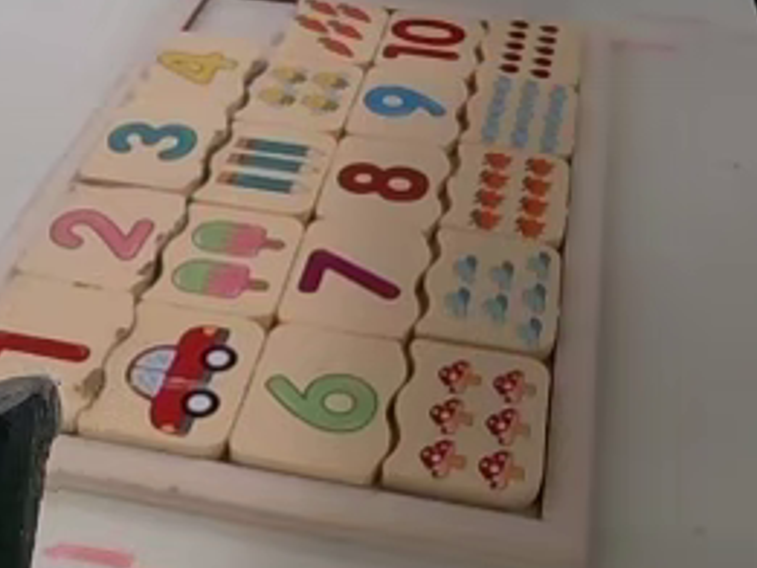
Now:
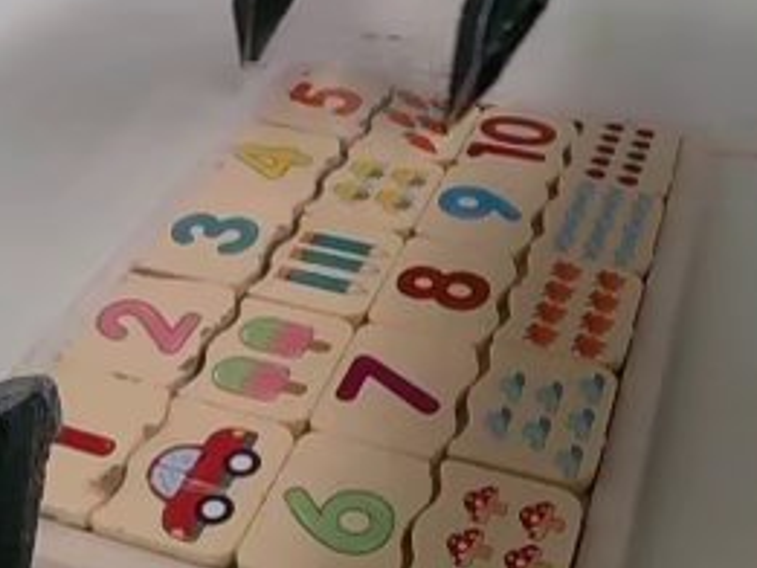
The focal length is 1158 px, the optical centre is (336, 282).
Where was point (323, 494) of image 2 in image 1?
[303, 380]
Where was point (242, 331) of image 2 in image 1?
[194, 235]
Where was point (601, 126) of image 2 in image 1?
[507, 24]
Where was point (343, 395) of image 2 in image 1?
[306, 288]
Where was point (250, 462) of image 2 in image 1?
[227, 356]
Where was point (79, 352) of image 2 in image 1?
[36, 262]
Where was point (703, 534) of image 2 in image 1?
[659, 388]
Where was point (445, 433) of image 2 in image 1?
[410, 315]
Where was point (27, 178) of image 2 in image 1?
out of view
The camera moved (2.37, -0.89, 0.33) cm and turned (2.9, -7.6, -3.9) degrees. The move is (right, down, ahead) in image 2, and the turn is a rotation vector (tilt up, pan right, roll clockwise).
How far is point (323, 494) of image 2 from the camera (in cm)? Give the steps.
Match in image 1: (303, 380)
Lens distortion: small
Corrected for the turn = (303, 380) rotated by (-2.9, 7.6, 3.9) degrees = (449, 443)
Disparity in x = 449 - 323 = 126 px
Pixels from centre = 449 - 336 = 113 px
Depth = (focal length · move right - pixels from centre · move ahead) / disparity = (1158 · 2.37 - 113 · 0.33) / 126 = (2744.46 - 37.29) / 126 = 2707.17 / 126 = 21.5 cm
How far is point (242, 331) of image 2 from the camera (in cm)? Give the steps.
Match in image 1: (194, 235)
Lens distortion: small
Corrected for the turn = (194, 235) rotated by (-2.9, 7.6, 3.9) degrees = (350, 290)
Disparity in x = 350 - 242 = 108 px
Pixels from centre = 350 - 336 = 14 px
Depth = (focal length · move right - pixels from centre · move ahead) / disparity = (1158 · 2.37 - 14 · 0.33) / 108 = (2744.46 - 4.62) / 108 = 2739.84 / 108 = 25.4 cm
